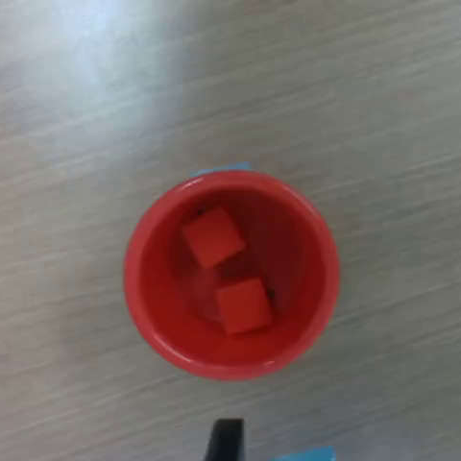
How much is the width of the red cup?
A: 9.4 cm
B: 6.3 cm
A
